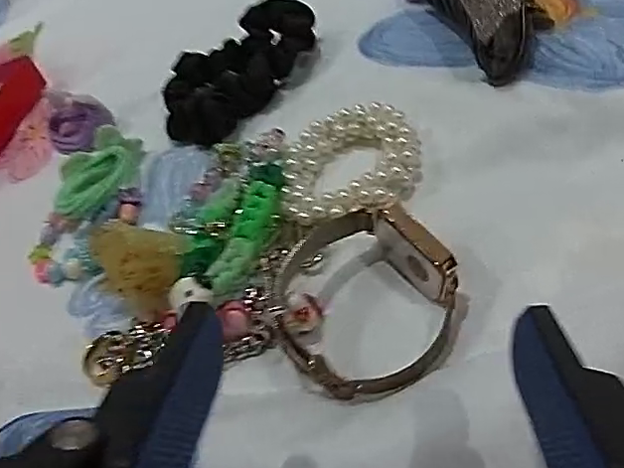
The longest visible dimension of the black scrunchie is 9.4 centimetres.
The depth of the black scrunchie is 29.1 centimetres.
